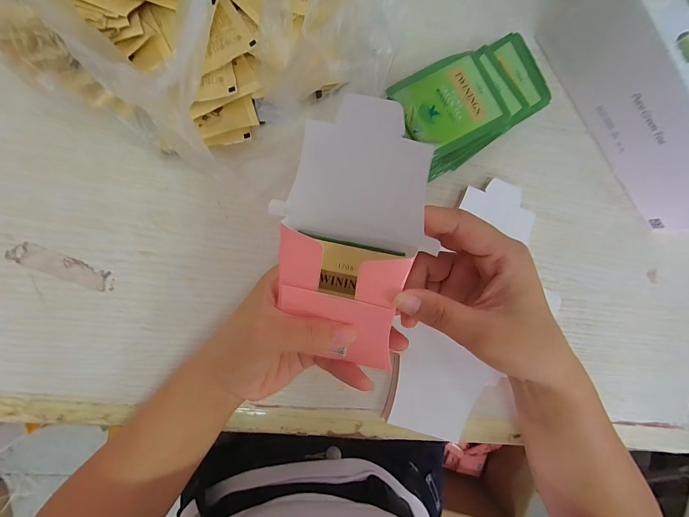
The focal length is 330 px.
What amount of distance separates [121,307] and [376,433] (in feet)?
0.74

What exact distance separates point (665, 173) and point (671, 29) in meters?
0.11

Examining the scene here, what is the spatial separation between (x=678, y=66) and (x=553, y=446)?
272 millimetres

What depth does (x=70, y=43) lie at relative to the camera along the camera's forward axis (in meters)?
0.15

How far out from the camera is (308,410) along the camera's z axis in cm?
26.8

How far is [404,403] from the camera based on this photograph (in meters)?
0.27

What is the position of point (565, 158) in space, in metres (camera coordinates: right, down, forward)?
(0.202, -0.092, 0.300)

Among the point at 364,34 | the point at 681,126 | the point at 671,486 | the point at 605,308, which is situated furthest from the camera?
the point at 671,486

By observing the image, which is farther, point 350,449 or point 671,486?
point 671,486

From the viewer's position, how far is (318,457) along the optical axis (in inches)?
13.05

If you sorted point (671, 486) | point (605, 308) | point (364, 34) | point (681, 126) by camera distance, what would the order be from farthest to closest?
point (671, 486)
point (605, 308)
point (681, 126)
point (364, 34)

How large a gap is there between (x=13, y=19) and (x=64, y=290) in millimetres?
170

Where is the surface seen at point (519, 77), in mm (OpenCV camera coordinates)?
(144, -149, 268)

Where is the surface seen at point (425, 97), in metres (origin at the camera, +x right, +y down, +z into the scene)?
(0.061, -0.122, 0.247)

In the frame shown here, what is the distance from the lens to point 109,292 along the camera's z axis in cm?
24.8

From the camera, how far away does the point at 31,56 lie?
0.630 ft

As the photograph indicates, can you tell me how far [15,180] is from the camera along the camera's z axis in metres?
0.24

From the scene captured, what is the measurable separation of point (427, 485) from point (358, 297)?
0.32m

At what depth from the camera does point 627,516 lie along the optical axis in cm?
23.0

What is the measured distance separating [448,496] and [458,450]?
0.23 metres

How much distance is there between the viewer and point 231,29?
235mm

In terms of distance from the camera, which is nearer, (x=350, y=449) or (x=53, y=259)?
(x=53, y=259)

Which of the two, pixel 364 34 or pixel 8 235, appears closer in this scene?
pixel 364 34
